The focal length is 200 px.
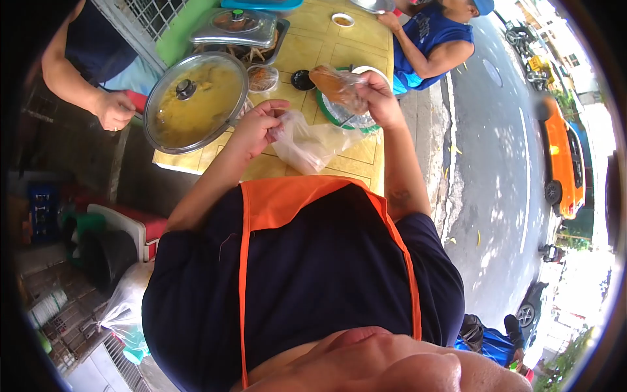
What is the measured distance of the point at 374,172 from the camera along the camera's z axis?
0.606 metres

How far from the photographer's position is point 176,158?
484 mm

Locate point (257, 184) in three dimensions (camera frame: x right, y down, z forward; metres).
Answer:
(-0.088, -0.026, 0.300)

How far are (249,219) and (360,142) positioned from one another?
1.527 feet

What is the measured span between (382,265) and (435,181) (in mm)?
1783

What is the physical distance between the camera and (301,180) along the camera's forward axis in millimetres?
305

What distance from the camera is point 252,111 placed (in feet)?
1.073

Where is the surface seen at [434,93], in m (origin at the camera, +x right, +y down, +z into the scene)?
(1.251, -1.130, 1.613)

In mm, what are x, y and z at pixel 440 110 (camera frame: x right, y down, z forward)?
(1287, -924, 1606)

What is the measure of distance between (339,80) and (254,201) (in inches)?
10.14

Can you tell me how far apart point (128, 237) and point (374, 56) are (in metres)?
1.380

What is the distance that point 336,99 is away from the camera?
1.071 ft

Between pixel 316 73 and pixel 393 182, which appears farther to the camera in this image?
pixel 393 182

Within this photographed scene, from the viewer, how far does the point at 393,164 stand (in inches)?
14.20

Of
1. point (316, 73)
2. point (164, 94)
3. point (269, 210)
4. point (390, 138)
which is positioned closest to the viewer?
point (269, 210)

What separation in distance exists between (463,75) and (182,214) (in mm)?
3042

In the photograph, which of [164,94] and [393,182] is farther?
[164,94]

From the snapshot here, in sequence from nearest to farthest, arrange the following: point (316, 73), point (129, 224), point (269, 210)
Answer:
point (269, 210)
point (316, 73)
point (129, 224)

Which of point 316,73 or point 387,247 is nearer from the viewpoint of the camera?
point 387,247

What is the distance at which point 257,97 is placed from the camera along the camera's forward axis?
1.785 feet

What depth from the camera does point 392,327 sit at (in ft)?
0.502

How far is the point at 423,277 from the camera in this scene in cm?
19.6

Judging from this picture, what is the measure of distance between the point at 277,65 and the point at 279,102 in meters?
0.360
